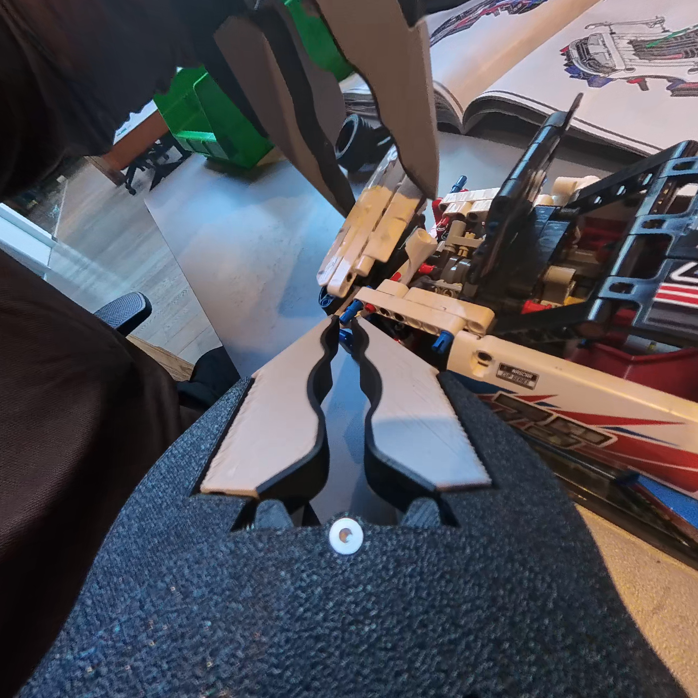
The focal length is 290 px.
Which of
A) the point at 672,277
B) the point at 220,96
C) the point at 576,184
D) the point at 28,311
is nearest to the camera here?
the point at 672,277

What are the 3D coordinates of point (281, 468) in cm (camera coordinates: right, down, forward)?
(-1.5, 2.7, 6.7)

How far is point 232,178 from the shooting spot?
16.95 inches

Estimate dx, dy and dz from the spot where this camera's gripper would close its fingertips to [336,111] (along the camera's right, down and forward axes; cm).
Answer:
(-0.7, -12.2, 1.5)

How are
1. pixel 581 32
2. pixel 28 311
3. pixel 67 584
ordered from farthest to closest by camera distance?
1. pixel 581 32
2. pixel 28 311
3. pixel 67 584

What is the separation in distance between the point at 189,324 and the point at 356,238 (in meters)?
1.655

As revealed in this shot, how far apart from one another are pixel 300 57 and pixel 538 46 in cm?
23.6

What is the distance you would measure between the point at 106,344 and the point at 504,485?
0.925 ft

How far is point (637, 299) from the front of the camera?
2.94 inches

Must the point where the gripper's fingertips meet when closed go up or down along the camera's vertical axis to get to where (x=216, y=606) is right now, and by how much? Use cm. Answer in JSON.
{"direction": "down", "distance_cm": 5.2}

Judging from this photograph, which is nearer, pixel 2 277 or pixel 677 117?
pixel 677 117

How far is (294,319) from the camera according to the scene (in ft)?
0.753

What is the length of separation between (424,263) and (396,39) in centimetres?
8.7

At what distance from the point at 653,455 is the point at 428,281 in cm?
10.4

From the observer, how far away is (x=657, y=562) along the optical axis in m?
0.098

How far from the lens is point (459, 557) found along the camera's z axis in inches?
1.93

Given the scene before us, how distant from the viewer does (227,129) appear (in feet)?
1.214

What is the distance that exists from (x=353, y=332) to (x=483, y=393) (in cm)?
5.9

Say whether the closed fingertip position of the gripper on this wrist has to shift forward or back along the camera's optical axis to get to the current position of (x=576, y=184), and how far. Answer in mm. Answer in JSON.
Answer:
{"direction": "back", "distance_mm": 28}

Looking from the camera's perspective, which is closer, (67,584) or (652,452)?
(652,452)

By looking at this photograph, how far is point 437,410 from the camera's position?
0.083 m

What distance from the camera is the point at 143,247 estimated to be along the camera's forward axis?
95.07 inches

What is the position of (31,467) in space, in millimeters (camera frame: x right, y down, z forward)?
(-163, 61, 151)

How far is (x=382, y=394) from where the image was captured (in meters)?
0.091

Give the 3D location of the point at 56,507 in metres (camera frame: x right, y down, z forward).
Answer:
(-0.152, 0.082, 0.152)

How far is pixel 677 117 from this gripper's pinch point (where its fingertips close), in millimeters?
220

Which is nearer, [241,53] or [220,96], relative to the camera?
[241,53]
